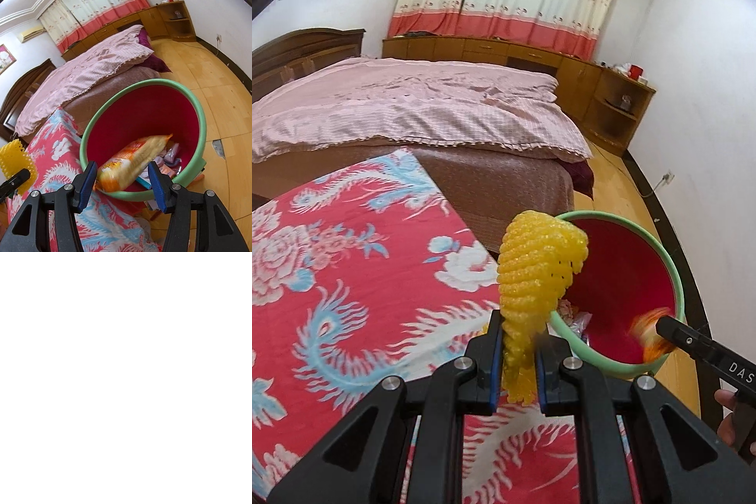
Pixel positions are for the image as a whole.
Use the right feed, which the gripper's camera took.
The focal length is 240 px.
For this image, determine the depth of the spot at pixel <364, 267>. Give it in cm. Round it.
20 cm

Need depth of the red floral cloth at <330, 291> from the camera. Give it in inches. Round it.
7 in

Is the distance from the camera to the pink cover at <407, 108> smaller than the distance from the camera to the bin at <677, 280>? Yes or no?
No

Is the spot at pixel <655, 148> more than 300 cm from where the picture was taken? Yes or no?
No

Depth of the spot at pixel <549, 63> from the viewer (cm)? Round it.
203 cm

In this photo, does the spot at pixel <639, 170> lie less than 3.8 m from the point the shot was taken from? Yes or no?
Yes

